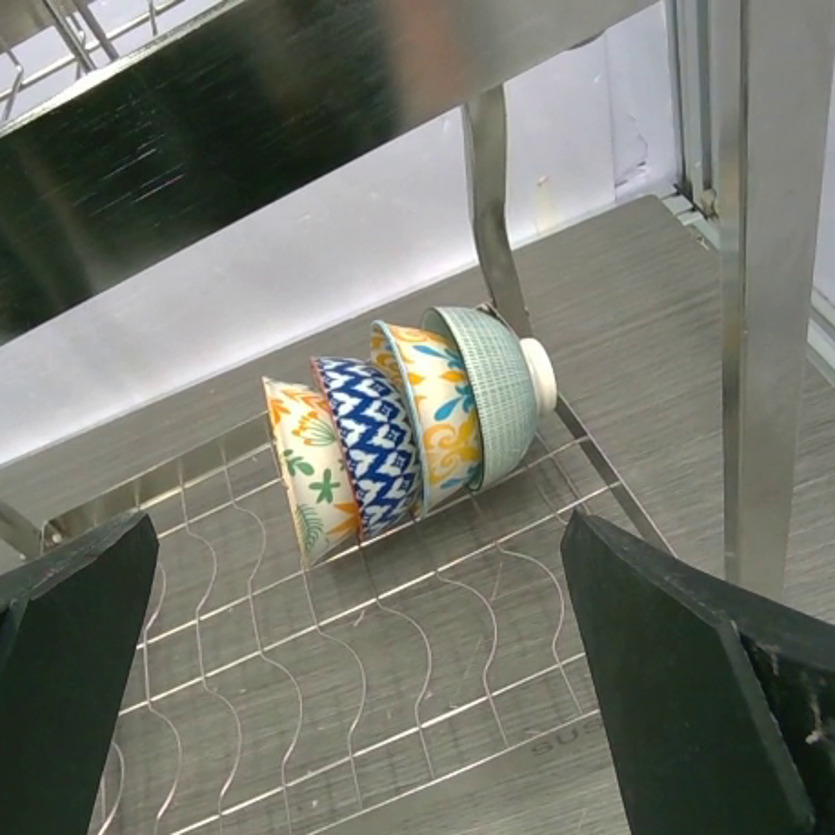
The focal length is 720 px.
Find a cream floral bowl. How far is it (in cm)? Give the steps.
Position in the image: (322, 501)
Edge pixels: (292, 385), (333, 549)
Size in pixels = sqrt((333 - 292)**2 + (549 - 385)**2) = 169 px
Real size ~ 9.6 cm
Distance = focal length * real size / size in pixels = 720 * 9.6 / 169 = 40.9 cm
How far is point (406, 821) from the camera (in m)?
0.372
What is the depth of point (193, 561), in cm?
54.8
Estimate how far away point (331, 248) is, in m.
0.645
